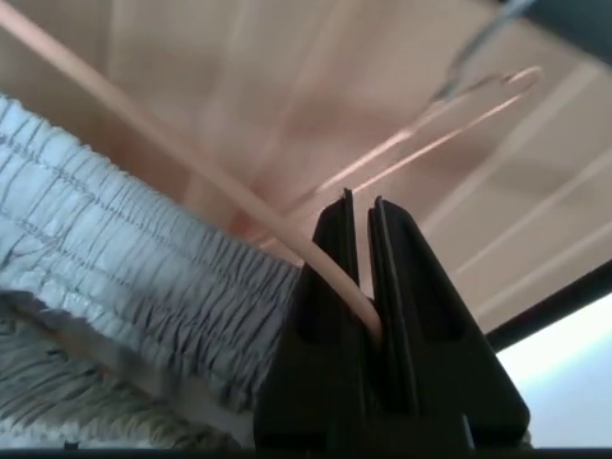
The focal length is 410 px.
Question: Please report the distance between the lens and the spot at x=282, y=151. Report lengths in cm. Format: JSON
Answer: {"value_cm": 49.5}

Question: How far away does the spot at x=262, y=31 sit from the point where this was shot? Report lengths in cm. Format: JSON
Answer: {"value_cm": 36.3}

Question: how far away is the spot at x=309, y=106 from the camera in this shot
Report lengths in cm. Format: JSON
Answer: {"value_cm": 44.6}

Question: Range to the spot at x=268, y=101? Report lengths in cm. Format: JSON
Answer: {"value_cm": 43.1}

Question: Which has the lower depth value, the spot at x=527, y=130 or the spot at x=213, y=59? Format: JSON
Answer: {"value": "spot at x=213, y=59"}

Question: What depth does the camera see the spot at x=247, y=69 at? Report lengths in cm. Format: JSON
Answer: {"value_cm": 39.4}

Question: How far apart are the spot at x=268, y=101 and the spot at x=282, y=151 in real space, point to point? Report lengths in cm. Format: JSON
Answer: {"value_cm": 7.6}

